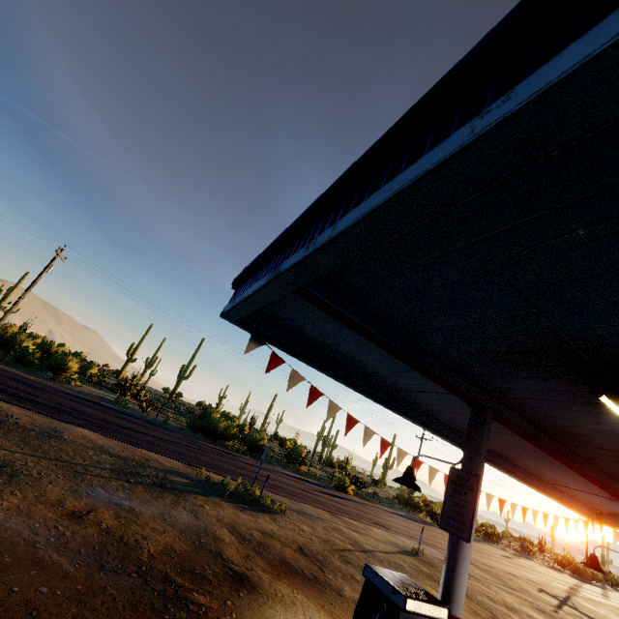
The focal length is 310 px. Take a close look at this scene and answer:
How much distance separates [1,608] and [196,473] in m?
8.07

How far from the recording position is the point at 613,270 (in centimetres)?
198

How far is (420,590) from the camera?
136 inches

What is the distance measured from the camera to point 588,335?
8.59 ft

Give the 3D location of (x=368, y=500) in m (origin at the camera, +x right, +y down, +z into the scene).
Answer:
(5.25, 17.13, 27.75)

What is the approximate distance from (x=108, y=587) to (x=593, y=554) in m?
10.1

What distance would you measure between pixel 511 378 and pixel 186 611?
5.44 m

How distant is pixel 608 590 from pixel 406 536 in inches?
1962

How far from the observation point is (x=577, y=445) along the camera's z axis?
5.12 m

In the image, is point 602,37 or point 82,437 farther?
point 82,437

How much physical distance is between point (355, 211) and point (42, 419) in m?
12.6

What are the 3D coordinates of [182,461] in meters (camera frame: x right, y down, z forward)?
(-4.89, 5.86, 11.90)

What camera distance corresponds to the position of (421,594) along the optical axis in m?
3.32

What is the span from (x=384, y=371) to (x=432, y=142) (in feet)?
14.7

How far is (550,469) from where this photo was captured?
23.9 ft

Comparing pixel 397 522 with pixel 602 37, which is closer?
pixel 602 37

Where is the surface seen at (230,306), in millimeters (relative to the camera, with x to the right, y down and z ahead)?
(-1258, -54, 4938)

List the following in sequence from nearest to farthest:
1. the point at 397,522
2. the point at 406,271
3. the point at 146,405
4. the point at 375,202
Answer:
the point at 375,202, the point at 406,271, the point at 397,522, the point at 146,405

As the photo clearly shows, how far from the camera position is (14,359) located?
18859mm

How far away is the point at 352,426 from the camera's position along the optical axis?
6121 millimetres

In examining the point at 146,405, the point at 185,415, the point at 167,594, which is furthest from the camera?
the point at 185,415

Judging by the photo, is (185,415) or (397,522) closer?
(397,522)

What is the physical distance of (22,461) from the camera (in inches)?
257
